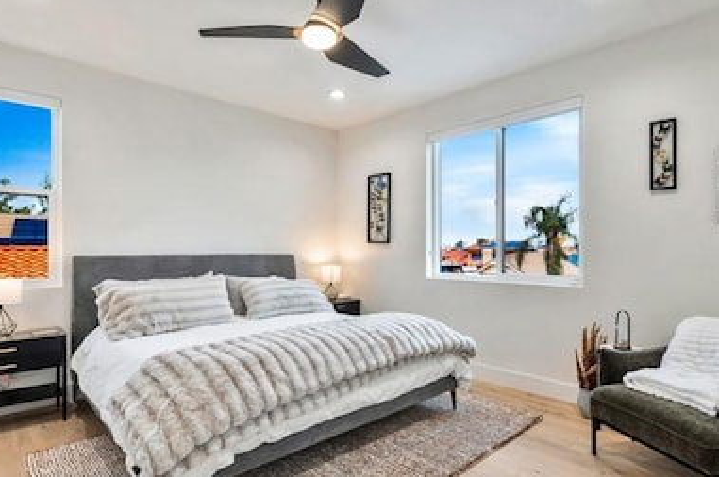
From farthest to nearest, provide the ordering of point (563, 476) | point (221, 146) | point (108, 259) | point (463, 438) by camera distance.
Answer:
point (221, 146), point (108, 259), point (463, 438), point (563, 476)

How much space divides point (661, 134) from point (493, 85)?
4.84ft

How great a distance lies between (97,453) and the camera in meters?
2.68

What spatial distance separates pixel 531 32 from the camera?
3148 millimetres

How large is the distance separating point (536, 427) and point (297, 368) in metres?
1.81

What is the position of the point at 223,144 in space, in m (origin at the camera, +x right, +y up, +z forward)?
(-1.38, 0.96, 4.60)

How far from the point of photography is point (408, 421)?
311cm

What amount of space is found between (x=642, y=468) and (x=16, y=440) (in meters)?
3.84

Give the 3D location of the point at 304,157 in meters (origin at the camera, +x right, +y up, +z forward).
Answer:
(-0.64, 0.96, 5.31)

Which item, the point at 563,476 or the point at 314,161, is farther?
the point at 314,161

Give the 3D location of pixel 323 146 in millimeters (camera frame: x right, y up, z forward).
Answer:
(-431, 1136, 5508)

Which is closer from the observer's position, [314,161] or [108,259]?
[108,259]

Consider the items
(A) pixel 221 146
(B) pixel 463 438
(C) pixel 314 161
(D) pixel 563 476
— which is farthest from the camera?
(C) pixel 314 161

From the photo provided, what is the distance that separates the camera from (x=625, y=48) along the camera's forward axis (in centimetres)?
326

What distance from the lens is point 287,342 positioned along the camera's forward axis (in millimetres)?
2510

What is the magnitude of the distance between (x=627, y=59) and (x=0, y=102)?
468cm

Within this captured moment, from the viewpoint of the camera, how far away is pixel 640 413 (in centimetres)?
229

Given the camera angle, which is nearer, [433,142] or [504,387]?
[504,387]

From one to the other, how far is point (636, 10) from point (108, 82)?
4043mm

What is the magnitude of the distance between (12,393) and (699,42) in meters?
5.24

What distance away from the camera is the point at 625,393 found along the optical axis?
2.45 m

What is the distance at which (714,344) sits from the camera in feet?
8.18

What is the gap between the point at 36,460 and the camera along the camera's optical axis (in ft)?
8.54
